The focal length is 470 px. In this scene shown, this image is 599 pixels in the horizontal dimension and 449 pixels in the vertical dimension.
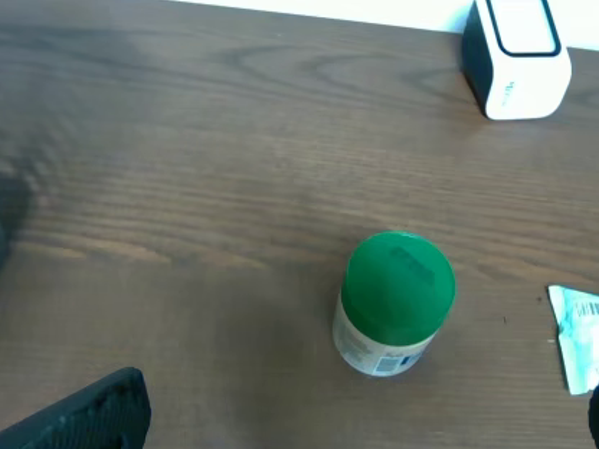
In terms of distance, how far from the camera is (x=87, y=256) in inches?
14.51

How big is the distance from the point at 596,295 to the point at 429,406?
17.4 cm

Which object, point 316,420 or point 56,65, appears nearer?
point 316,420

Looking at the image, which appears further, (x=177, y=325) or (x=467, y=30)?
(x=467, y=30)

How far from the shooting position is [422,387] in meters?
0.312

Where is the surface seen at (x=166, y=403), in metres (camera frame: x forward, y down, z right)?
(0.307, 0.113, -0.082)

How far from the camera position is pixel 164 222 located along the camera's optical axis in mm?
388

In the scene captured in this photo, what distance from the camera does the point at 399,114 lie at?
18.61 inches

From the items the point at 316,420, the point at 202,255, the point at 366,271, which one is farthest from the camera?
the point at 202,255

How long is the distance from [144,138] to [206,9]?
8.40 inches

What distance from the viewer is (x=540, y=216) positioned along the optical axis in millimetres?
401

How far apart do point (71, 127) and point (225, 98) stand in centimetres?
13.7

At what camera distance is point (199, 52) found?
516 millimetres

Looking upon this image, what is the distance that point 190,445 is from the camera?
0.959ft

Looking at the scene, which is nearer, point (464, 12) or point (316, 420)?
point (316, 420)

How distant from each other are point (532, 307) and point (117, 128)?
1.278 feet

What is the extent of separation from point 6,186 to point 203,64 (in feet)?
0.704

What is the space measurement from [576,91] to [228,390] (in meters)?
0.497

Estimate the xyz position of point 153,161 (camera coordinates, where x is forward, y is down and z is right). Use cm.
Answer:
(42.5, -5.4, -12.3)

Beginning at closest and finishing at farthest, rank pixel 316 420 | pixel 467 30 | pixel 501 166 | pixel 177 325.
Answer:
pixel 316 420, pixel 177 325, pixel 501 166, pixel 467 30

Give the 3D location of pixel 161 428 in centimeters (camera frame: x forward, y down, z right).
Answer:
(29.8, 12.5, -8.3)

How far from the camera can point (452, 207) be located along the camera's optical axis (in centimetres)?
40.4

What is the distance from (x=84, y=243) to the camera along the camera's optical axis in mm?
375
